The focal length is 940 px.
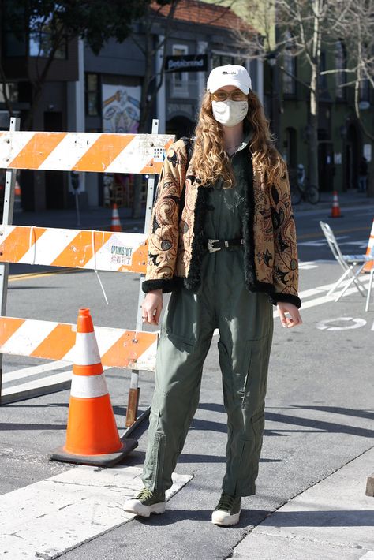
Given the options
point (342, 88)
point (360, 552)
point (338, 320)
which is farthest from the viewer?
point (342, 88)

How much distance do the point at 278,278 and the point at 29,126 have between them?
21775 millimetres

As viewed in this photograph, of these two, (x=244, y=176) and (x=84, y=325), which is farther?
(x=84, y=325)

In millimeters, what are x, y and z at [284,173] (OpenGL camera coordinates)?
(459, 500, -4441)

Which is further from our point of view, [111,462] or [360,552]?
[111,462]

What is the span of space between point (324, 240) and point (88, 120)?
16.0 m

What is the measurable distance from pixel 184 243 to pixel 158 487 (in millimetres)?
1153

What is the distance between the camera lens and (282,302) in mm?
4410

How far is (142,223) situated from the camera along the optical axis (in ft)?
85.2

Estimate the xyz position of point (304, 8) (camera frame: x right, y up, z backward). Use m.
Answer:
(4.39, 10.20, -35.34)

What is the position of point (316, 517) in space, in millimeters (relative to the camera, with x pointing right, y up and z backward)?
(617, -1130, -4477)

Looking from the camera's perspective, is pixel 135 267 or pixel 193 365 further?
pixel 135 267

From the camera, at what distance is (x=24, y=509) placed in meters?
4.49

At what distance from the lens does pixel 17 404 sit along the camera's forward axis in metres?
6.59

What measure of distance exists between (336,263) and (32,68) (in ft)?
53.0

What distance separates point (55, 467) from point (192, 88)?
3492 cm

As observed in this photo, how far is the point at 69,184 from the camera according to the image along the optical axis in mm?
32531

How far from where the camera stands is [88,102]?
112 feet

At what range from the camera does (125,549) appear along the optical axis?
13.4 feet

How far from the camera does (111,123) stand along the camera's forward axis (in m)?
35.3

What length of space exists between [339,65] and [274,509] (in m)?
45.8

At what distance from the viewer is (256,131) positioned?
14.5 ft

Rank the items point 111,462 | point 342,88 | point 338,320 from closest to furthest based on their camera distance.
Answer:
1. point 111,462
2. point 338,320
3. point 342,88
